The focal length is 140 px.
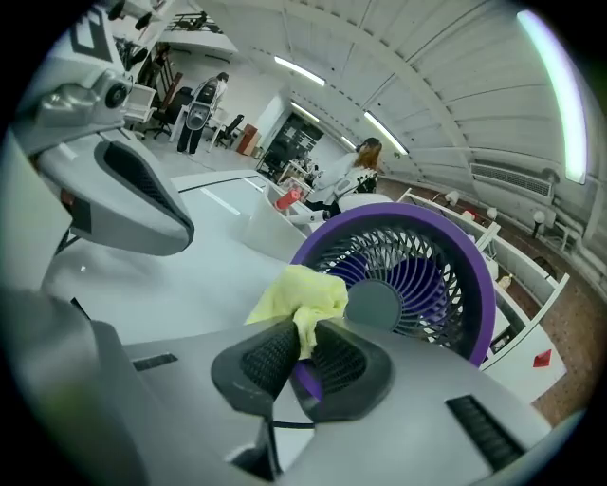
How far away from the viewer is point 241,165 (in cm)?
328.1

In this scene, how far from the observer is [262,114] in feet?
11.68

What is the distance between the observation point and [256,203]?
376mm

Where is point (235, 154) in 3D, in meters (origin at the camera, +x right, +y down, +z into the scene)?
(-2.188, -2.836, 3.751)

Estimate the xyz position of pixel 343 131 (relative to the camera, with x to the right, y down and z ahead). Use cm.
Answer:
(133.4, -402.3, 418.4)

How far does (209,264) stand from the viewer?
0.558 feet

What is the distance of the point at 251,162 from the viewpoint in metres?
4.12

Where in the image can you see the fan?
(409, 279)

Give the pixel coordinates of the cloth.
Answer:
(301, 296)

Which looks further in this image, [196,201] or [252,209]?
[252,209]

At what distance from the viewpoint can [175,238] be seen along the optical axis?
0.237 feet

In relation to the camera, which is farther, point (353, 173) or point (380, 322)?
point (353, 173)

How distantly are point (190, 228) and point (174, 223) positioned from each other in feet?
0.04

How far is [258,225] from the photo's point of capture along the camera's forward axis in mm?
215

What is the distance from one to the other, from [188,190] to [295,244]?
0.796 ft

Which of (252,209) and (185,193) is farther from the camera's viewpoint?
(252,209)

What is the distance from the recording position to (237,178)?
411 mm

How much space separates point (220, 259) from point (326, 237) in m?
0.16

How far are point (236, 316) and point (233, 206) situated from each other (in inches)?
9.51
